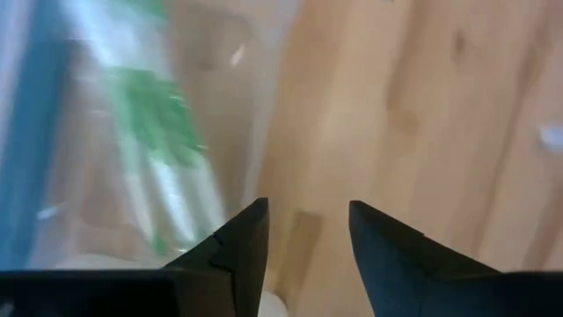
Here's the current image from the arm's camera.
Point (533, 232) and point (131, 64) differ in depth, and the closer of them is point (131, 64).
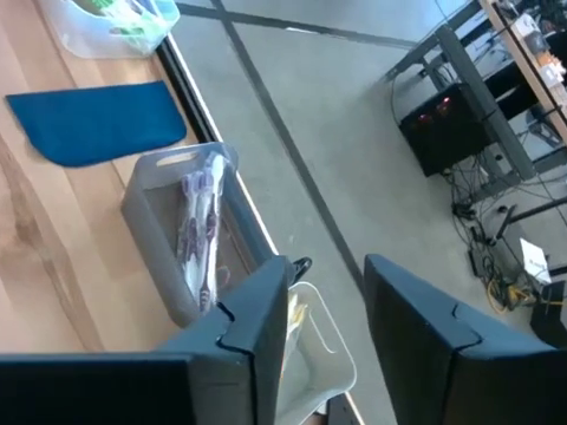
Point (0, 320) and point (60, 84) differ in depth, and the closer of them is point (0, 320).
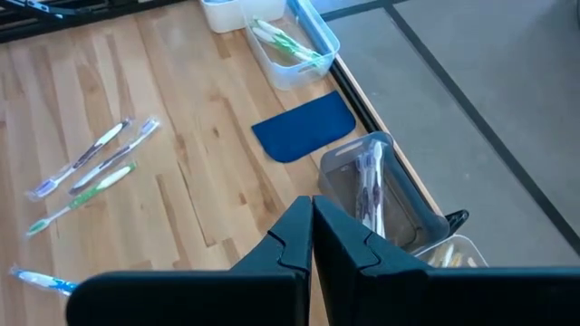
Point (464, 172) and point (36, 256) differ in depth, and the closer of them is point (36, 256).
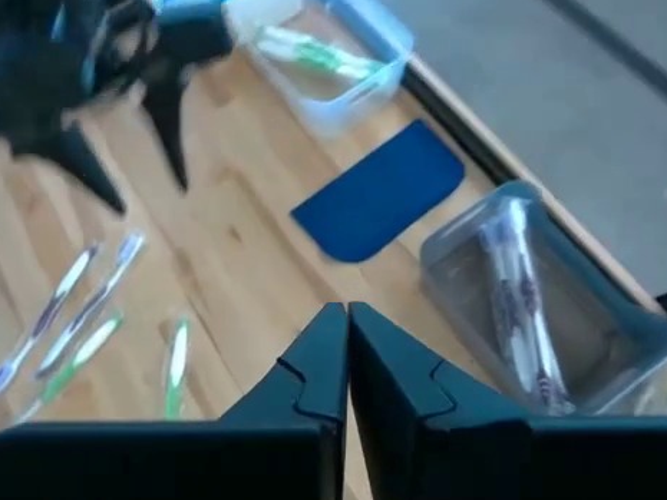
Point (68, 215) and point (25, 15) differ in depth, and the closer of them is point (25, 15).
